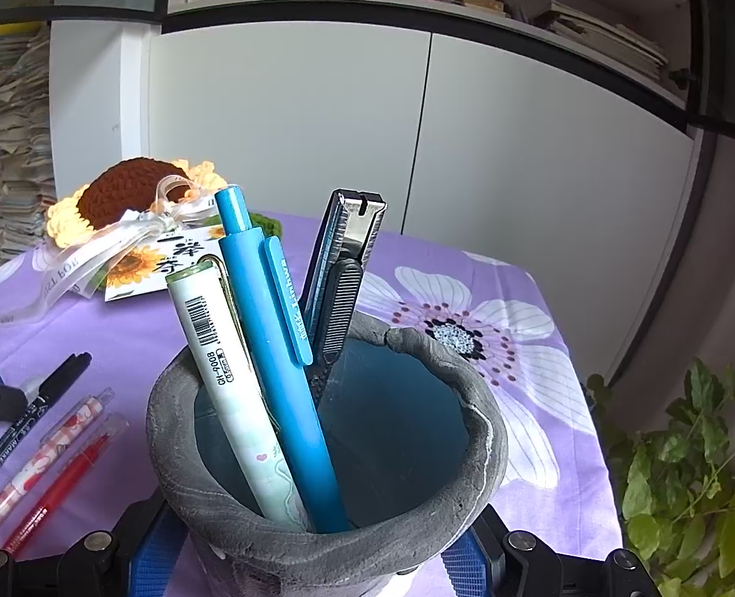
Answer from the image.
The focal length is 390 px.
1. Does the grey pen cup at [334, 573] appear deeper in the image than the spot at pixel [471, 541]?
no
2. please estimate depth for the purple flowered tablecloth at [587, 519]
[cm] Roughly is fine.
roughly 16 centimetres
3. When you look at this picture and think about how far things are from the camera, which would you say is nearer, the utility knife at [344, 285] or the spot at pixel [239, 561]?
the spot at pixel [239, 561]
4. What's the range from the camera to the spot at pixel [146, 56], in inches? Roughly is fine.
roughly 22 inches
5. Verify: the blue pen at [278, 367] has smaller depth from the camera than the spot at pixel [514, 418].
yes
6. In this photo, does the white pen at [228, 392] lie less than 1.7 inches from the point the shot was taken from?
no
